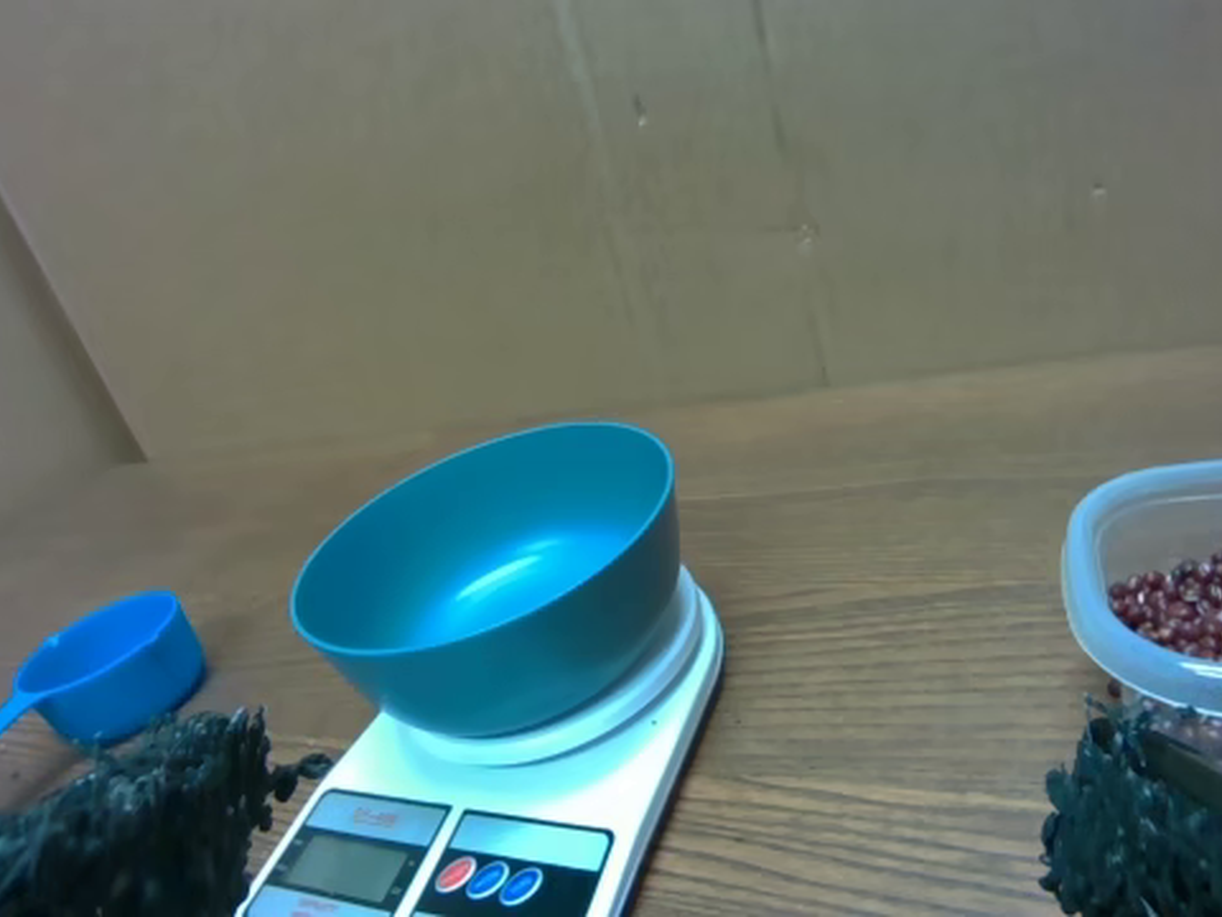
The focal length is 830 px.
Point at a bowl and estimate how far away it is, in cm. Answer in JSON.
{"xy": [484, 589], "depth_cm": 41.8}
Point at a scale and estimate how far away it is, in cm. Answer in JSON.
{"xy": [451, 826], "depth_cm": 31.5}
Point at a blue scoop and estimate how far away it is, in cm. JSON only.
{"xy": [110, 673], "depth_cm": 44.1}
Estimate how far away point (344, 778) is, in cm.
35.4
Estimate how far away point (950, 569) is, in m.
0.406
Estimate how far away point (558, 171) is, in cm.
63.7
